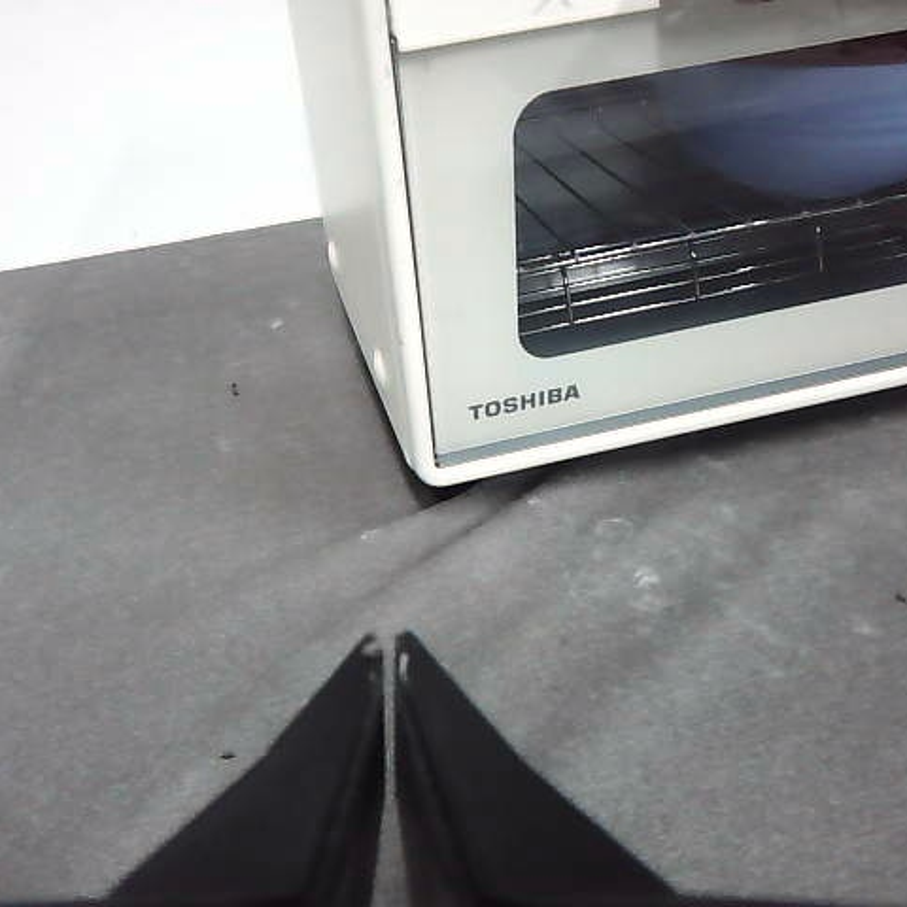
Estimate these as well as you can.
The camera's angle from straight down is 57 degrees.
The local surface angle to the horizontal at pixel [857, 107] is 67 degrees.
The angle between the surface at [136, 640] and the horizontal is 0 degrees.
